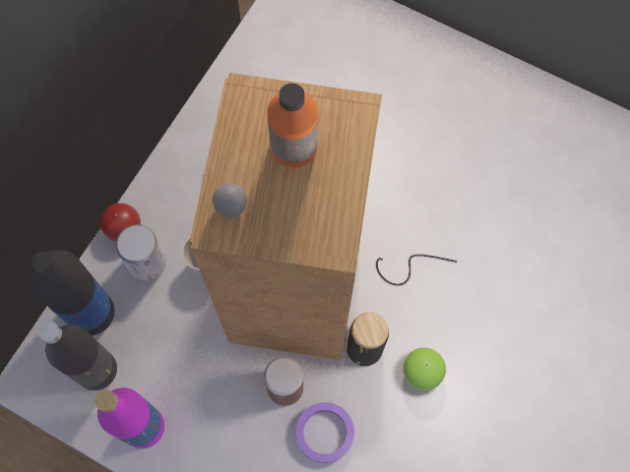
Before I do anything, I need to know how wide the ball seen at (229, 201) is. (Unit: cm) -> 4.1 centimetres
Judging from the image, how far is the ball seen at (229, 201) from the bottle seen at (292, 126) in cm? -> 12.2 centimetres
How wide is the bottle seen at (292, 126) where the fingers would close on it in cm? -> 5.9 centimetres
